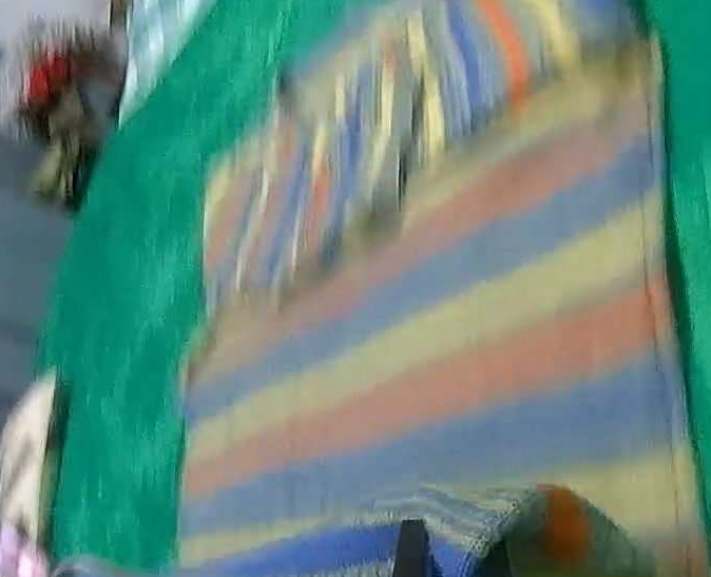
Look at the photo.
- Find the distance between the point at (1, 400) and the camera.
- 1938 millimeters
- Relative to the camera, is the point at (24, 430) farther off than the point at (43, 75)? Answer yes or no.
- no
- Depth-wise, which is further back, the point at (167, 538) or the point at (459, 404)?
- the point at (167, 538)
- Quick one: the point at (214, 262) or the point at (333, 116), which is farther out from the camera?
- the point at (214, 262)
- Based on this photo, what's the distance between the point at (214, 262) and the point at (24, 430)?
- 617 millimeters
